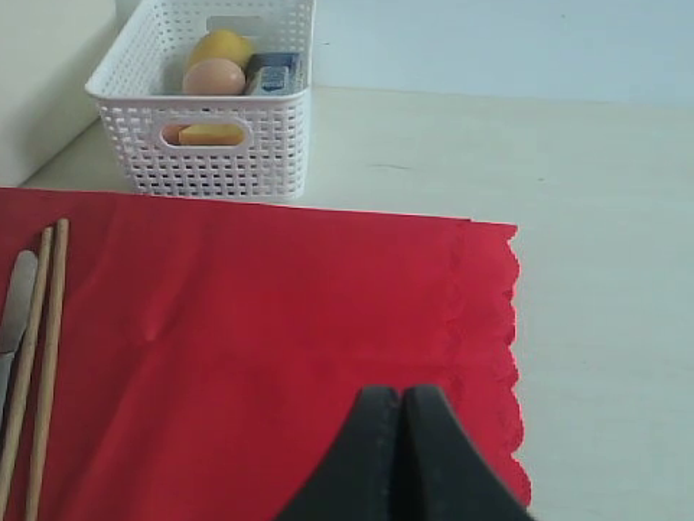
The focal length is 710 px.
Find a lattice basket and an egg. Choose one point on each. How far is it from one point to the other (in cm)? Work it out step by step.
Lattice basket: pixel (143, 62), depth: about 59.0 cm
Egg: pixel (211, 77), depth: about 57.9 cm
Offset across the image: about 6.0 cm
Depth offset = 59.0 - 57.9 = 1.1 cm
Straight-line distance = sqrt(offset across the image^2 + depth offset^2) = sqrt(6.0^2 + 1.1^2) = 6.1 cm
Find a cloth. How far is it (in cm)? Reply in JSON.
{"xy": [227, 326], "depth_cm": 41.7}
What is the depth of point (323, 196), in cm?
53.7
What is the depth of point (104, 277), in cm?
44.6
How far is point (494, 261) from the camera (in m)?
0.455
